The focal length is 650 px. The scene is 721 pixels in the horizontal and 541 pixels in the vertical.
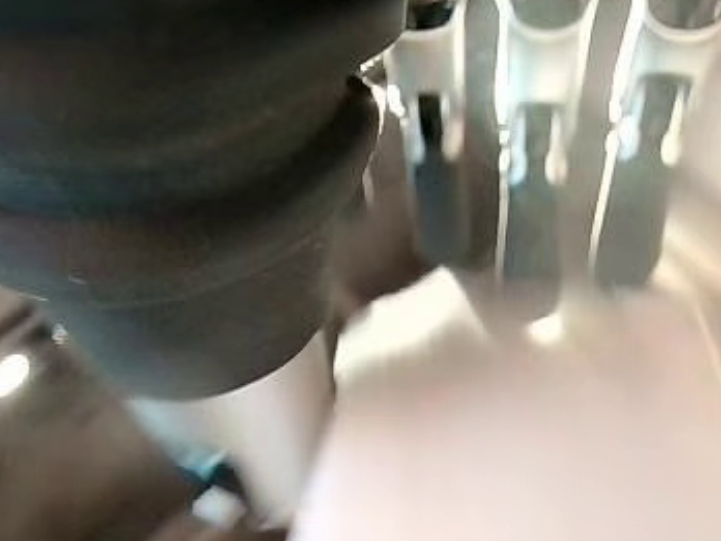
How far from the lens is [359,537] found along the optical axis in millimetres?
97

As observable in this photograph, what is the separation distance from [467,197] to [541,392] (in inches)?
1.84

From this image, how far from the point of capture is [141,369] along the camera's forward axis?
0.273 ft

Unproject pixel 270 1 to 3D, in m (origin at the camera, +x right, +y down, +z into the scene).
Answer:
(-0.007, -0.021, 0.054)

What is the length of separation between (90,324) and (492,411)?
0.068m

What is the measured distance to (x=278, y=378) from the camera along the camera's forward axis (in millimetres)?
90

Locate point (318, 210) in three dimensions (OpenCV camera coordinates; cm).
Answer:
(-0.4, -0.6, 6.5)

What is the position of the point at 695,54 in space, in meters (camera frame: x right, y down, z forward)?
(0.059, -0.038, 0.114)

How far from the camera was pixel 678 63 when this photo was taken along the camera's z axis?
11.5cm

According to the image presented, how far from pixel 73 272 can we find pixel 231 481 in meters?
0.053

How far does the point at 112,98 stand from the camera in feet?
0.162

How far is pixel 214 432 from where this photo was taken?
88 millimetres

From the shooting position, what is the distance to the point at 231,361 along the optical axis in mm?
87

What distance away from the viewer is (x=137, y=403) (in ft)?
0.281

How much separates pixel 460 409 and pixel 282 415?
3.6cm

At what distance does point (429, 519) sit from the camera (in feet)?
0.325
